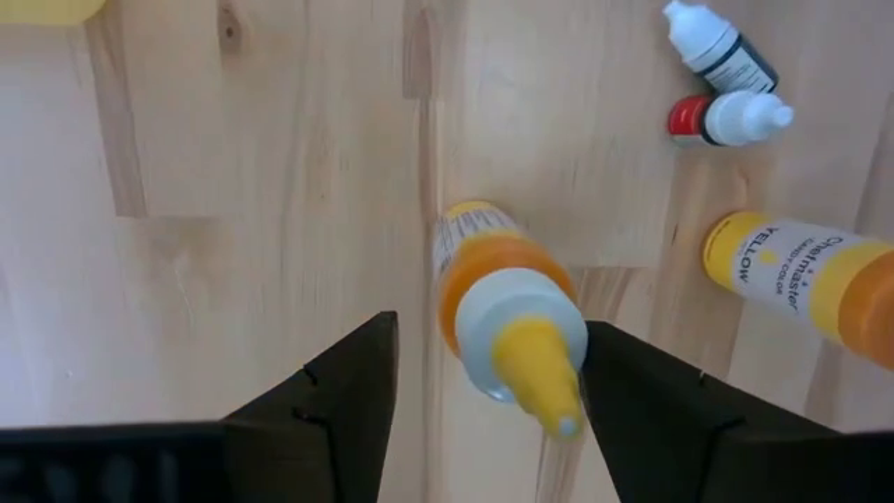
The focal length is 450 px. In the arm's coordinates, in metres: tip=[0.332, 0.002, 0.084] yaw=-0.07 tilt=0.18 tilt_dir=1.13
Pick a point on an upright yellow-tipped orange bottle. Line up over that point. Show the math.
Upright yellow-tipped orange bottle: pixel (503, 315)
Where the gripper would land: (492, 334)
Error right in the image: about -0.001 m
Error up in the image: about 0.011 m
Image right, in the arm's axes = (cos(yaw), sin(yaw)) = (cos(-0.07), sin(-0.07)) = (0.998, -0.070)
Image up, in the arm's axes = (-sin(yaw), cos(yaw)) = (0.070, 0.998)
Move = error right * image right + error up * image up = -0.001 * (0.998, -0.070) + 0.011 * (0.070, 0.998) = (0.000, 0.011) m
Target = tip + move = (0.332, 0.002) + (0.000, 0.011) = (0.332, 0.013) m
Length of the move = sqrt(0.000^2 + 0.011^2) = 0.011 m
Already lined up (within 0.02 m)? 0.011 < 0.02, so yes
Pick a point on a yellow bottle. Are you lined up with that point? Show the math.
Yellow bottle: pixel (803, 273)
Where the gripper would land: (492, 334)
Error right in the image: about 0.104 m
Error up in the image: about 0.007 m
Image right, in the arm's axes = (cos(yaw), sin(yaw)) = (cos(-0.07), sin(-0.07)) = (0.998, -0.070)
Image up, in the arm's axes = (-sin(yaw), cos(yaw)) = (0.070, 0.998)
Move = error right * image right + error up * image up = 0.104 * (0.998, -0.070) + 0.007 * (0.070, 0.998) = (0.104, 0.000) m
Target = tip + move = (0.332, 0.002) + (0.104, 0.000) = (0.436, 0.002) m
Length of the move = sqrt(0.104^2 + 0.000^2) = 0.104 m
Lined up (within 0.02 m)? 0.104 >= 0.02, so no
